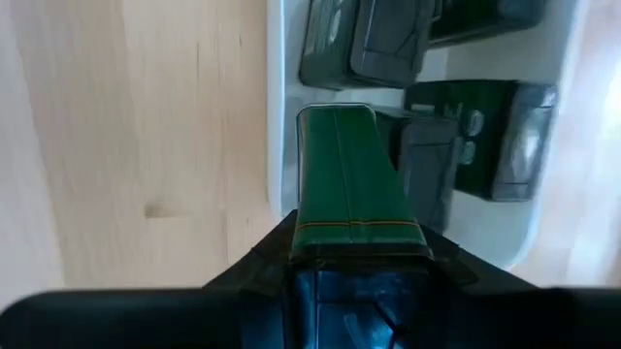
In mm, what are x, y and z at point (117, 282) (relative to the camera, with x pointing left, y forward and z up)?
(121, 198, -68)

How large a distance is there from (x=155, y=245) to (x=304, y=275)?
0.546 ft

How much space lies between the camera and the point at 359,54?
0.12 m

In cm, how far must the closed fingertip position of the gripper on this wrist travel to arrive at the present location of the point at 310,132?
3.5

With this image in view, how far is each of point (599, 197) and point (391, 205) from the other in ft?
1.14

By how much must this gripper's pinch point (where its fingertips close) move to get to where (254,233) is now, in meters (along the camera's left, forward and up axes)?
(0.048, 0.106, -0.021)

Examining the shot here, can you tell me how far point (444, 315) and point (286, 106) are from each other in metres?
0.16

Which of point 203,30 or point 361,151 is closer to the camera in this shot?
point 361,151

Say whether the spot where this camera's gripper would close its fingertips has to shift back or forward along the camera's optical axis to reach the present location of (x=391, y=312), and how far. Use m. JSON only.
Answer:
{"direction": "back", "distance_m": 0.041}

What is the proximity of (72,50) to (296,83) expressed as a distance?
12.0 centimetres

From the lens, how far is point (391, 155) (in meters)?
0.14

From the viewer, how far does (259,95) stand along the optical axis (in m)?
0.20

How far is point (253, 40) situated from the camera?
186 millimetres

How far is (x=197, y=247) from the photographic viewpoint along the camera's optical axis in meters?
0.21

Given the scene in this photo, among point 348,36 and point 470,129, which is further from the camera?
point 470,129

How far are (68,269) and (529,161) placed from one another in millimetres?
263

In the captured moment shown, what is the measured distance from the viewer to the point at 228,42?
183 millimetres

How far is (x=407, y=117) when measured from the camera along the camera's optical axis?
0.14 metres

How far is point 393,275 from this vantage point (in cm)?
6.5

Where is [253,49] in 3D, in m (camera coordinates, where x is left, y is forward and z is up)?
(0.033, 0.188, 0.075)

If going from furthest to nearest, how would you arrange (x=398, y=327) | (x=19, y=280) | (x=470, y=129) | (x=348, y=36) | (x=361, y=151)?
(x=19, y=280) > (x=470, y=129) > (x=348, y=36) > (x=361, y=151) > (x=398, y=327)

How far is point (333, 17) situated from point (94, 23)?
127mm

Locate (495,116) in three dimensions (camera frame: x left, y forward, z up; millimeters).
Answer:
(-89, 150, 28)

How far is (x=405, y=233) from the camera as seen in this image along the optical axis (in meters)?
0.07

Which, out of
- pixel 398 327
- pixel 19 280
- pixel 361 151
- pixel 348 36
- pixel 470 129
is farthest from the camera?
pixel 19 280

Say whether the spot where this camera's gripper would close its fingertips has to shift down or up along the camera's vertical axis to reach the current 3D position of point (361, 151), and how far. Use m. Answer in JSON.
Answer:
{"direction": "up", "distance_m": 0.026}

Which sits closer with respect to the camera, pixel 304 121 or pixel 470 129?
pixel 304 121
